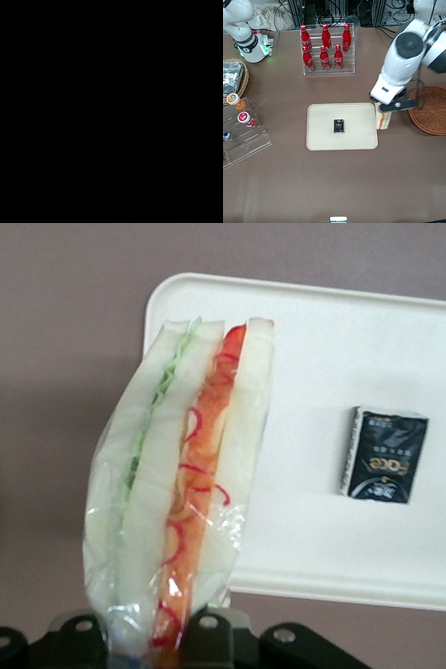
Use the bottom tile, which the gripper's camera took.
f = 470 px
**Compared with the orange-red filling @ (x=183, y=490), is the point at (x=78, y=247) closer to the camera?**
no

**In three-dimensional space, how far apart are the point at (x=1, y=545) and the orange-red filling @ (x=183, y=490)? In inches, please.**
about 14.0 in

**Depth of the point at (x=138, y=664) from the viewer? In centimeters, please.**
about 11.6 cm

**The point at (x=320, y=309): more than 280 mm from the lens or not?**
yes

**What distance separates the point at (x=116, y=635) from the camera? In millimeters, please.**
about 122 mm

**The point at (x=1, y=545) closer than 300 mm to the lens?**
no

